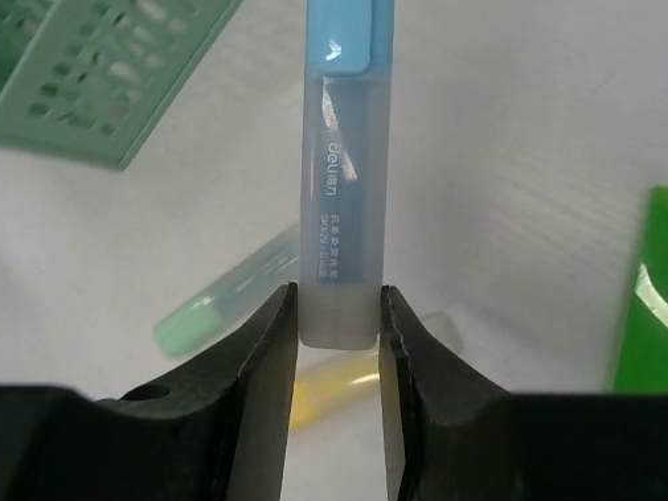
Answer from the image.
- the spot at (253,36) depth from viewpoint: 11.7 inches
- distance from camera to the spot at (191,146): 12.4 inches
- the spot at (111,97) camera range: 11.5 inches
